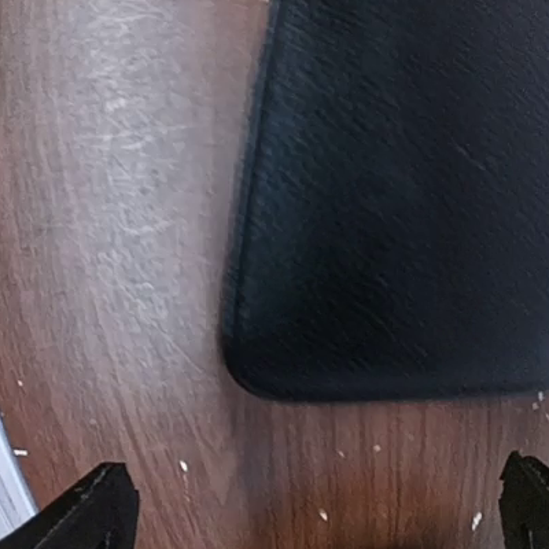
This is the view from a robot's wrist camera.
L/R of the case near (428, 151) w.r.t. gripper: Right.
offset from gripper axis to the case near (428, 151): Right by 3cm, then up by 6cm.
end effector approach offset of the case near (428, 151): 7cm.
